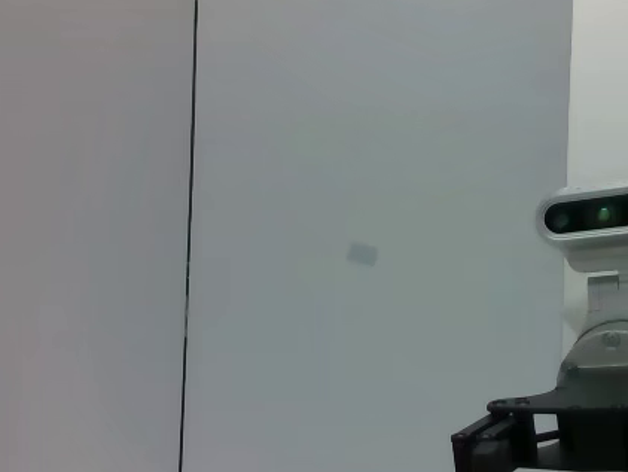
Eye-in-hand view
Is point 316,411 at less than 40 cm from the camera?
no
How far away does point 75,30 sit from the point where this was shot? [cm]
80.7 cm
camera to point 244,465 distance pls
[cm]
97.3 cm
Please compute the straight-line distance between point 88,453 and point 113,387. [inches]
2.6 in
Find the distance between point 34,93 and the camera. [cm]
76.8 cm
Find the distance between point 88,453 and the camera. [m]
0.844 m
